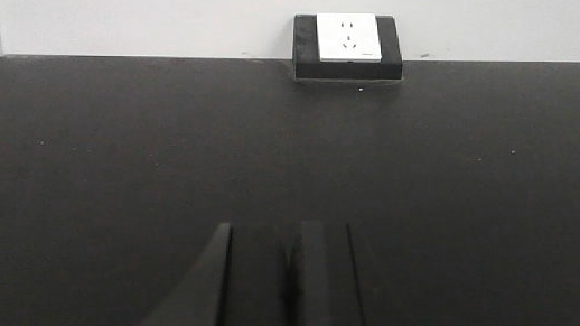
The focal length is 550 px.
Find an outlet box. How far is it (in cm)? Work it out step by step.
Location: (348, 36)
Endpoints: (318, 37), (379, 37)
Size in pixels = 379 - 318 = 61 px
Actual size ~ 8.4 cm
Depth = focal length * actual size / size in pixels = 550 * 8.4 / 61 = 75.7 cm
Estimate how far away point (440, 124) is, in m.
0.62
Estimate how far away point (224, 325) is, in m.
0.09
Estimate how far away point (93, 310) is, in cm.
34.3
